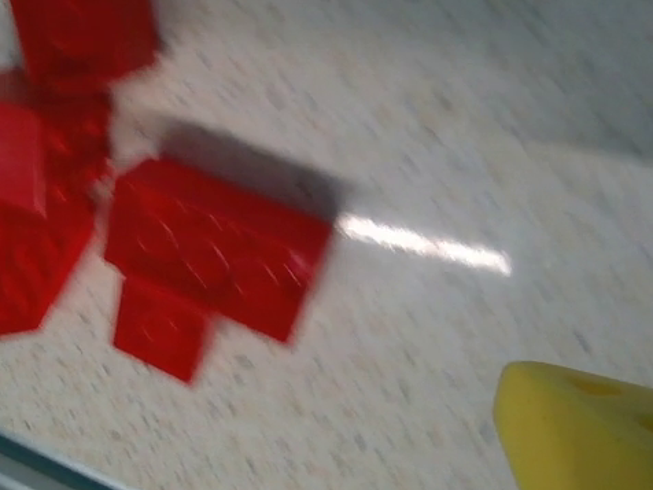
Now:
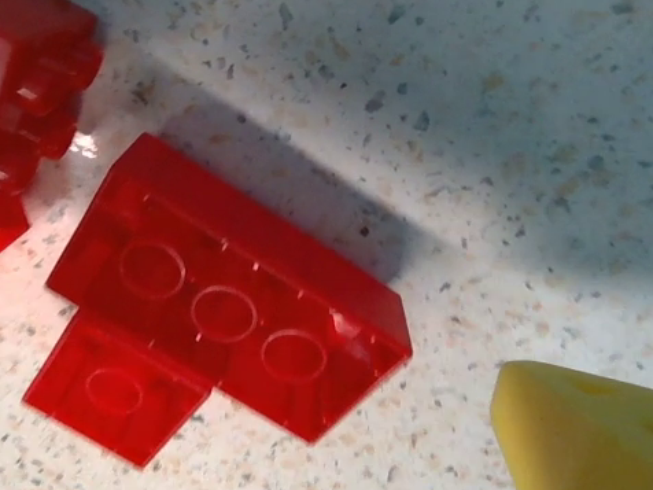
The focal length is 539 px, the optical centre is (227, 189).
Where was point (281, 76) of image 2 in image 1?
[216, 98]
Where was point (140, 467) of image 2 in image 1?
[189, 384]
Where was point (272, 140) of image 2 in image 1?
[223, 138]
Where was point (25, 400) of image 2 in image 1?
[113, 345]
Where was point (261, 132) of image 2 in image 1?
[215, 135]
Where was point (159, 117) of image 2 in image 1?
[154, 141]
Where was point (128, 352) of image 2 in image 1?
[159, 298]
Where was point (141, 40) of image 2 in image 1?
[132, 98]
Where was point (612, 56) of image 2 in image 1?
[416, 27]
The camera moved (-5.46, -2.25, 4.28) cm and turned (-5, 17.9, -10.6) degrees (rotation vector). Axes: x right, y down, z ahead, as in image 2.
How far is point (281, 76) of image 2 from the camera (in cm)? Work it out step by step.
In image 1: (216, 98)
Lens distortion: small
Without the rotation = (216, 98) rotated by (5, -17.9, 10.6) degrees = (63, 26)
Shift in x = 63 - 281 = -218 px
Pixels from centre = 63 - 227 = -164 px
Depth = (focal length * move right - pixels from centre * move ahead) / shift = (539 * (-5.46) - (-164) * 4.28) / (-218) = (-2942.94 - (-701.92)) / (-218) = -2241.02 / (-218) = 10.3 cm
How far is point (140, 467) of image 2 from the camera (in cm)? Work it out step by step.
In image 1: (189, 384)
Lens distortion: small
Without the rotation = (189, 384) rotated by (5, -17.9, 10.6) degrees = (-20, 319)
Shift in x = -20 - 140 = -160 px
Pixels from centre = -20 - 227 = -247 px
Depth = (focal length * move right - pixels from centre * move ahead) / shift = (539 * (-5.46) - (-247) * 4.28) / (-160) = (-2942.94 - (-1057.16)) / (-160) = -1885.78 / (-160) = 11.8 cm
